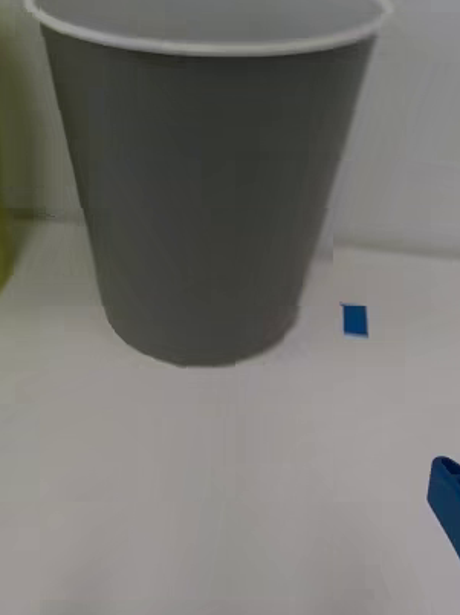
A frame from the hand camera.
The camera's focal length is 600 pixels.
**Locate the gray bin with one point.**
<211, 184>

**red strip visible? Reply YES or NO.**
NO

